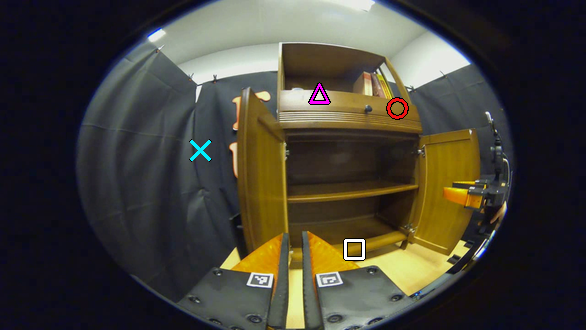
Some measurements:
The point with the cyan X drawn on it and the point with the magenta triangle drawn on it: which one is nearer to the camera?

Should be the point with the magenta triangle drawn on it.

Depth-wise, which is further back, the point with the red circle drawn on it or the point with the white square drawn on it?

The point with the white square drawn on it is the farther one.

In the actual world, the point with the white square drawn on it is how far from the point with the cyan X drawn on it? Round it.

Close to 113 cm.

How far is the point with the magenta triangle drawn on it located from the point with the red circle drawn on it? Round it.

I'd say 31 cm.

